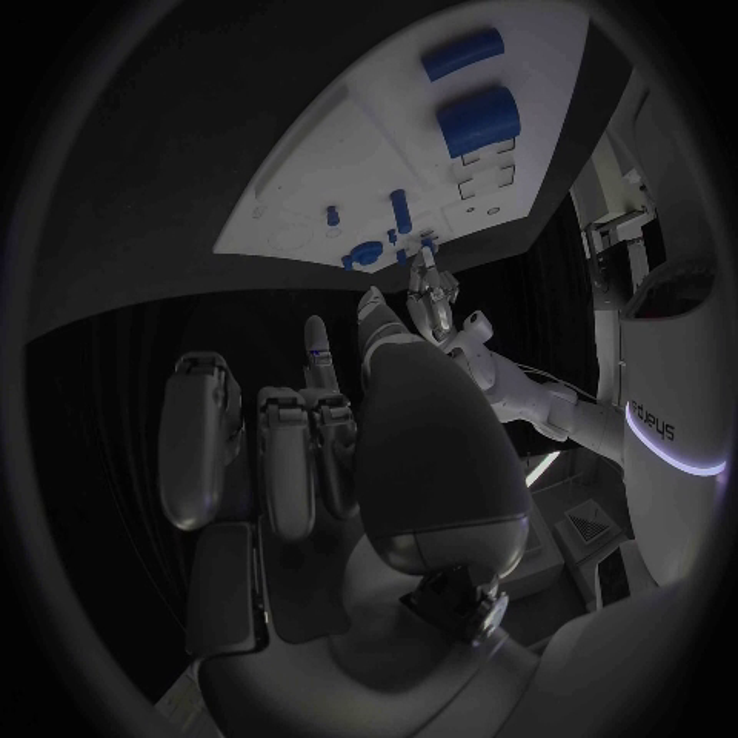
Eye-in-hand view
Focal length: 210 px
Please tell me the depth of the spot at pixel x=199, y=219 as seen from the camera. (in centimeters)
about 15.3 cm
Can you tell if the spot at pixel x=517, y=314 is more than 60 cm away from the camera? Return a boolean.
true
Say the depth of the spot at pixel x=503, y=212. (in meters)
about 0.277 m
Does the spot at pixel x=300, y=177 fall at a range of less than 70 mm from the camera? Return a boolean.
false
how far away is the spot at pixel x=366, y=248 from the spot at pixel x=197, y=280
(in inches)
about 11.4 in
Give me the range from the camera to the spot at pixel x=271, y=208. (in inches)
about 7.1 in
